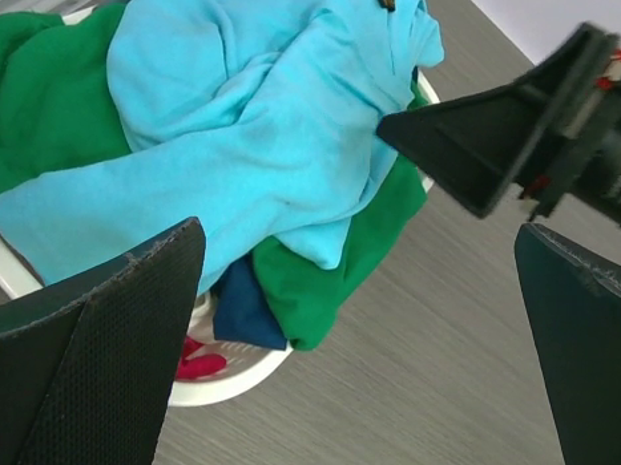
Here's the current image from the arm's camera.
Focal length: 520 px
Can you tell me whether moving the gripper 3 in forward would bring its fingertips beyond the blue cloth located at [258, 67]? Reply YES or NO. NO
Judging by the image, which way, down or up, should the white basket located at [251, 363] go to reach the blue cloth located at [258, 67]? up
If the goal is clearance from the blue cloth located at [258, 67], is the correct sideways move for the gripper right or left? right
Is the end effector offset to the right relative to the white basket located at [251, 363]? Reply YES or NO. YES
